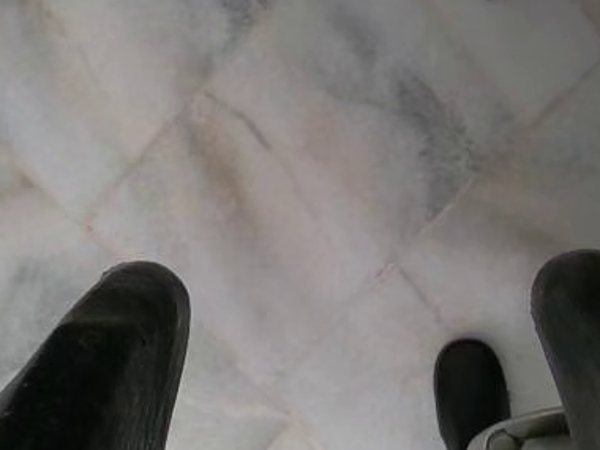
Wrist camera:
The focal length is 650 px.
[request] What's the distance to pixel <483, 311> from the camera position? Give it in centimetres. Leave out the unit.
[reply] 63.2
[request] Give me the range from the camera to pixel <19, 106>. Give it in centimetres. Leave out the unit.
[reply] 73.9
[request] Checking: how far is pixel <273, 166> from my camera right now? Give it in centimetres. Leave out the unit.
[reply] 68.0
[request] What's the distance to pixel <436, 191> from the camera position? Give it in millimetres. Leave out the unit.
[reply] 653
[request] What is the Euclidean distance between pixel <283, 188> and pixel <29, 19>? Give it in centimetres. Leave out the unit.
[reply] 35.5
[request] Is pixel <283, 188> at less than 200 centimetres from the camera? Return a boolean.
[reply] true
